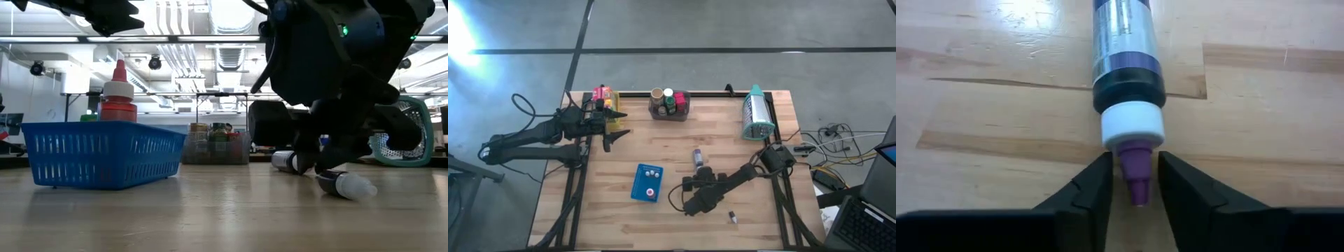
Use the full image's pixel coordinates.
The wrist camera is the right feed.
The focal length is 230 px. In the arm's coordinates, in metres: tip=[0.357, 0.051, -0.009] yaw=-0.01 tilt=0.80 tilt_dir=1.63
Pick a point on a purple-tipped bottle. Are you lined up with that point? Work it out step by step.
Purple-tipped bottle: at (1125, 77)
Going straight down, the gripper lands at: (1142, 164)
Gap right in the image ≈ -0.006 m
Gap up in the image ≈ 0.029 m
Image right, in the arm's axes = (cos(yaw), sin(yaw)) = (cos(-0.01), sin(-0.01)) = (1.000, -0.010)
Image up, in the arm's axes = (-sin(yaw), cos(yaw)) = (0.010, 1.000)
Move = gap right * image right + gap up * image up = -0.006 * (1.000, -0.010) + 0.029 * (0.010, 1.000) = (-0.006, 0.029) m
Goal = tip + move = (0.357, 0.051) + (-0.006, 0.029) = (0.351, 0.080) m
Length of the move = sqrt((-0.006)^2 + 0.029^2) = 0.030 m
Lined up (within 0.02 m)? 0.030 >= 0.02, so no
